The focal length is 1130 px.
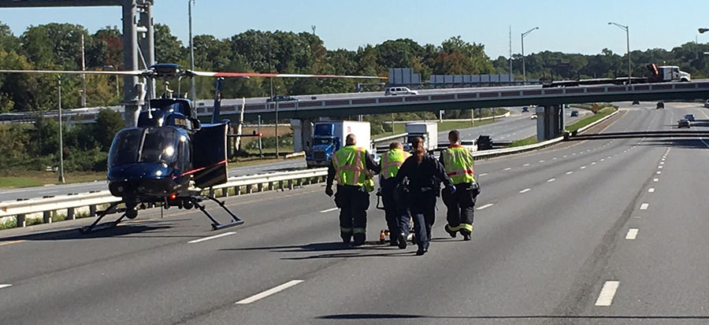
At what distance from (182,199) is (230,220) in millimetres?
2347

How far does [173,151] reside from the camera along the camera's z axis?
20062 mm

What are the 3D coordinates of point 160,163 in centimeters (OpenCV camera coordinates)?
(-335, 1, 1956)

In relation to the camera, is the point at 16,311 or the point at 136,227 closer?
the point at 16,311

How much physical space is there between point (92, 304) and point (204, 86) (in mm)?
48877

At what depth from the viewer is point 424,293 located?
40.0 feet

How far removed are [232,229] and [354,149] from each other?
4.04 meters

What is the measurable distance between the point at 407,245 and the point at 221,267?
3410 mm

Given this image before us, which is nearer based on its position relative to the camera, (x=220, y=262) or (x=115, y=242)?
(x=220, y=262)

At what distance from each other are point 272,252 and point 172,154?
4.13 meters

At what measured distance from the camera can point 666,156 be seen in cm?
6562

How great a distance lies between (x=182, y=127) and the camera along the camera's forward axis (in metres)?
21.3

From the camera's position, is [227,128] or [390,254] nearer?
[390,254]

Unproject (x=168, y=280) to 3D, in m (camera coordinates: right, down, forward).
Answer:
(-2.24, 1.42, 13.63)

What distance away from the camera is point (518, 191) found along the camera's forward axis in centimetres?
3262

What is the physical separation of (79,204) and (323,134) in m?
41.4

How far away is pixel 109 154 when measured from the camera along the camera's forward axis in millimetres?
19797

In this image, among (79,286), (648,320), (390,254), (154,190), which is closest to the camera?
(648,320)

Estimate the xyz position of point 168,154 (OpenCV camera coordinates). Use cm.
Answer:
(-327, -14, 1986)

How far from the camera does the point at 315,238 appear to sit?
62.3 feet

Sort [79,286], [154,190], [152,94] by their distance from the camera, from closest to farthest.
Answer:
[79,286], [154,190], [152,94]

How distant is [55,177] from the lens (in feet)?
262

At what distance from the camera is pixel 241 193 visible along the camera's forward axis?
1364 inches
